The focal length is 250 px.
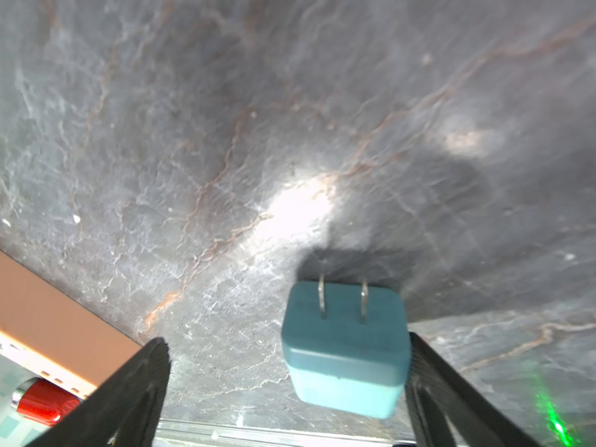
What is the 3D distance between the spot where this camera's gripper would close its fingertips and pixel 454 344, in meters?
0.070

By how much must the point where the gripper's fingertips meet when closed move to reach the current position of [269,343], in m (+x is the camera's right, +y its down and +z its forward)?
(-0.010, 0.013, 0.042)

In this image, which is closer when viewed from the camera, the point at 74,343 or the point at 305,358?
the point at 305,358

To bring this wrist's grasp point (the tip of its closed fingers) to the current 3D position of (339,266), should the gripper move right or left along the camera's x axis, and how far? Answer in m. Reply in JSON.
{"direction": "right", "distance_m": 0.021}

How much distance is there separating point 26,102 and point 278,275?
0.352 ft

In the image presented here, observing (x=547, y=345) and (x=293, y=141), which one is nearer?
(x=293, y=141)

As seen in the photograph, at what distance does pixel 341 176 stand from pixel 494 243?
0.049 meters

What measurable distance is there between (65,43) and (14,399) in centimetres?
43.3

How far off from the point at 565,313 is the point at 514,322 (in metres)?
0.013

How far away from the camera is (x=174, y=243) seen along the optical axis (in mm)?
106

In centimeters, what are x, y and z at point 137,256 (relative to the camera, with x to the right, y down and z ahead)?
(-7.8, 1.5, 11.7)

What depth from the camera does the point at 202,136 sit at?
0.075 metres

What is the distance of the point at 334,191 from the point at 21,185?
0.140 m

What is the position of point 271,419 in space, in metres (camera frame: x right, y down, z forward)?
(-0.023, 0.151, 0.210)

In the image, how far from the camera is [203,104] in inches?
2.73

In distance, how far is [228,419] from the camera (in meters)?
0.239

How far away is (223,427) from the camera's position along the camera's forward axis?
10.20 inches

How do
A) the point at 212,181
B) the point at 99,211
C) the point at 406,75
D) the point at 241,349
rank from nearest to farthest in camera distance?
the point at 406,75, the point at 212,181, the point at 99,211, the point at 241,349

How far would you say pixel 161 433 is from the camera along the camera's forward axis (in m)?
0.354

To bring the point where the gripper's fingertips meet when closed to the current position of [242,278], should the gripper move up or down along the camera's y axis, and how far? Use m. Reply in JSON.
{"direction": "up", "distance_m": 0.025}

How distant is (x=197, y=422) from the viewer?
0.896ft

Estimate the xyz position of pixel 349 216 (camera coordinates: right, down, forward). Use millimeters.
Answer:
(16, -2, 82)

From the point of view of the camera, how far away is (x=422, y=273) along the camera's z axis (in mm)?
90

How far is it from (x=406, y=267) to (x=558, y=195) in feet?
0.136

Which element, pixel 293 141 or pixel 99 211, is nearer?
pixel 293 141

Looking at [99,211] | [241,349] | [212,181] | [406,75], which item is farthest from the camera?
[241,349]

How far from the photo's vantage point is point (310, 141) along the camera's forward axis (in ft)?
0.230
